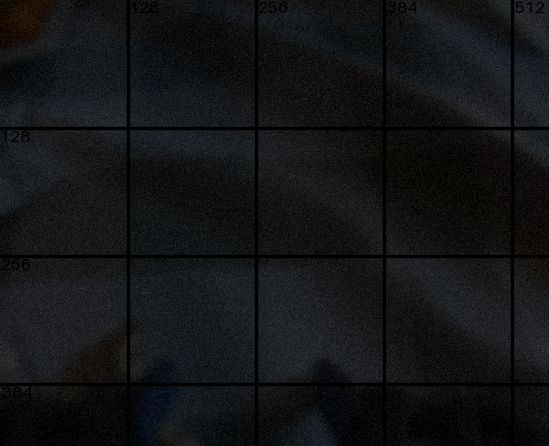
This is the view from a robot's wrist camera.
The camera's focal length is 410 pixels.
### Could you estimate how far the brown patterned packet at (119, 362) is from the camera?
13 cm.

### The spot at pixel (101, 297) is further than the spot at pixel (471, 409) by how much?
10 cm.

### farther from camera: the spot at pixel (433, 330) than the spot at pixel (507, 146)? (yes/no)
No.

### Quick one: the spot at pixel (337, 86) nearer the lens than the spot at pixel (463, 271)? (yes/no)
No.

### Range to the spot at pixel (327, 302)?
18 cm.

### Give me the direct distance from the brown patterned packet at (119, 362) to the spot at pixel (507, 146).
21 cm.

